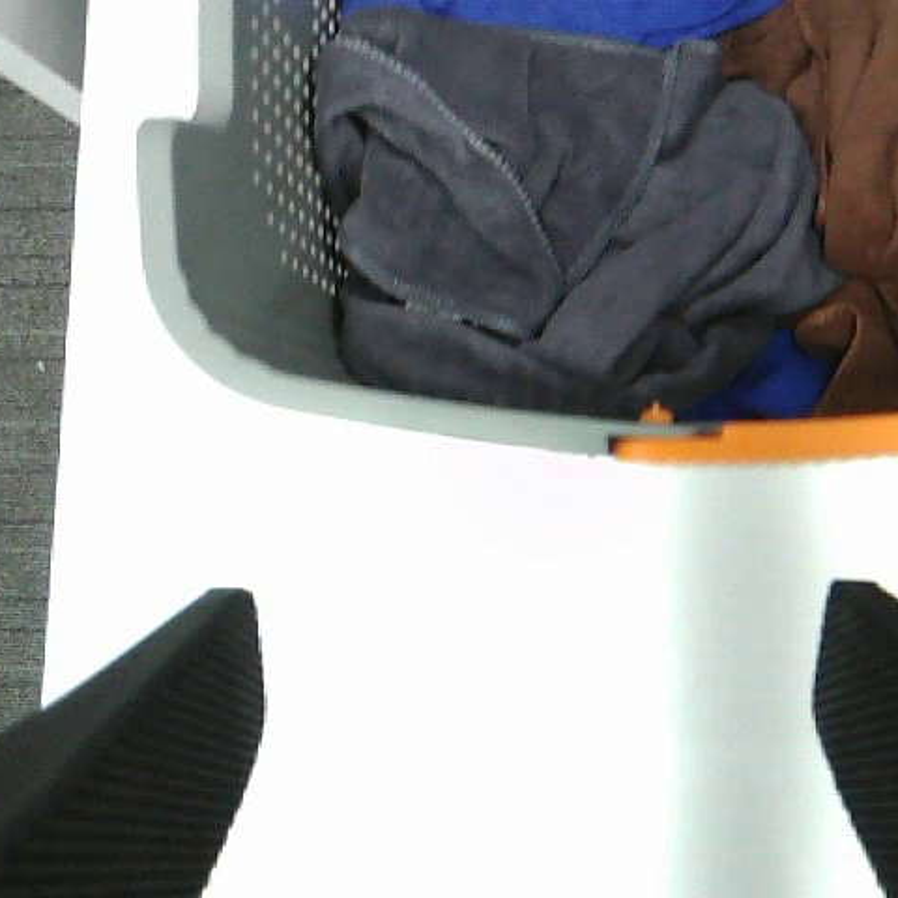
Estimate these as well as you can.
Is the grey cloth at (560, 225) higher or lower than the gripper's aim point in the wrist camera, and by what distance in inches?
Up 0.4 in.
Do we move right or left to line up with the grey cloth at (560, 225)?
Right.
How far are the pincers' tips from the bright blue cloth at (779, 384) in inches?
9.4 in.
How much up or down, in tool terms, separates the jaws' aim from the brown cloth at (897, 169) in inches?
Up 1.4 in.
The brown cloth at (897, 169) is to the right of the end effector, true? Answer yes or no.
Yes.
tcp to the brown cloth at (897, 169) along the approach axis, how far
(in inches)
9.1 in.
